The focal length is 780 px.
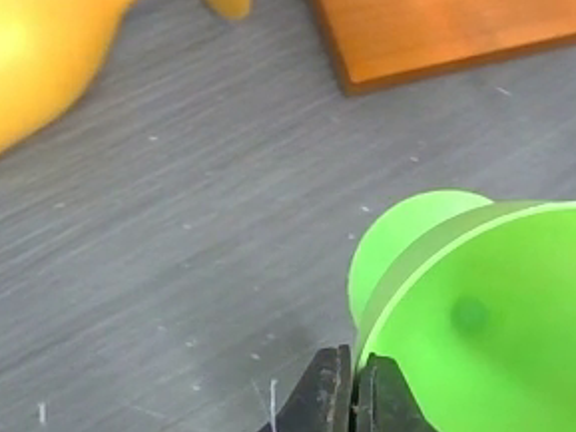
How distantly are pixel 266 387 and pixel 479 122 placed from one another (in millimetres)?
206

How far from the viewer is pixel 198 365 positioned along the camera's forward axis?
40.1 centimetres

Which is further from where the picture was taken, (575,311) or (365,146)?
(365,146)

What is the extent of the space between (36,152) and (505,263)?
0.999 ft

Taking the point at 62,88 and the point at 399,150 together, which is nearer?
the point at 62,88

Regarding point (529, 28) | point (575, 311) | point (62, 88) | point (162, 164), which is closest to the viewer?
point (575, 311)

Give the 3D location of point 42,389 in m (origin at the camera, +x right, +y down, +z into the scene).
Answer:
(-0.119, 0.085, 0.386)

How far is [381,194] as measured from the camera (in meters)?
0.447

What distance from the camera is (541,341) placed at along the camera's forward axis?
184mm

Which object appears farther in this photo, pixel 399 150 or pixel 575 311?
pixel 399 150

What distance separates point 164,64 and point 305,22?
8.8 centimetres

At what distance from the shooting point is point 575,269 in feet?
0.550

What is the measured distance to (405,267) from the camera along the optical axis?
139 millimetres

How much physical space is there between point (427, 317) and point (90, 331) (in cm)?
24.4

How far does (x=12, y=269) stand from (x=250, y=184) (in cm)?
12.9

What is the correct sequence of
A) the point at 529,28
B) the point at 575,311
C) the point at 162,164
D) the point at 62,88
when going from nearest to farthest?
the point at 575,311, the point at 62,88, the point at 162,164, the point at 529,28

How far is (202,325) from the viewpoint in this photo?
40.8cm

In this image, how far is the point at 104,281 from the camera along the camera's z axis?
16.05 inches

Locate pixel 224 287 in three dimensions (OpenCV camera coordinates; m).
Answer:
(-0.033, 0.038, 0.416)

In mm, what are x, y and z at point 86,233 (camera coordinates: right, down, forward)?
(-103, 10, 414)

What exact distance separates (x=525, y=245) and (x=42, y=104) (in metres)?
0.282

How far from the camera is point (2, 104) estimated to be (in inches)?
14.69

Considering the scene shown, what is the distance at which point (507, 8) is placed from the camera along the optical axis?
47.6 centimetres
